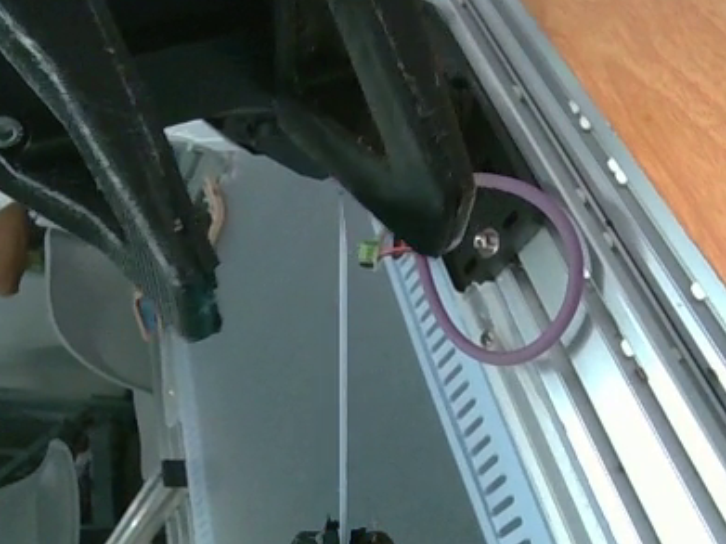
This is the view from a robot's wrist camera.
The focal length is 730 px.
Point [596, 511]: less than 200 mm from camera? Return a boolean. False
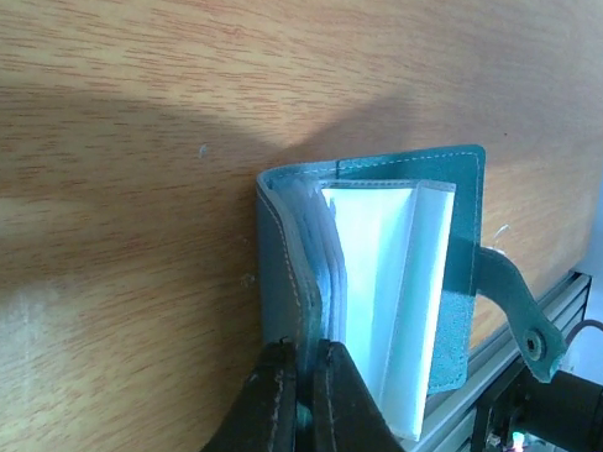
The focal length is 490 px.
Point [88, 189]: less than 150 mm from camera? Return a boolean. True
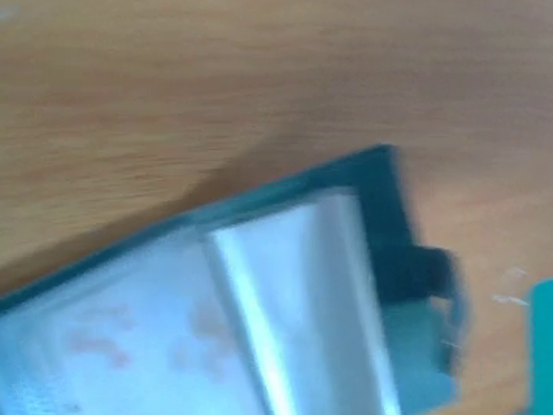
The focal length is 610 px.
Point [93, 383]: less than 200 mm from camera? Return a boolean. True
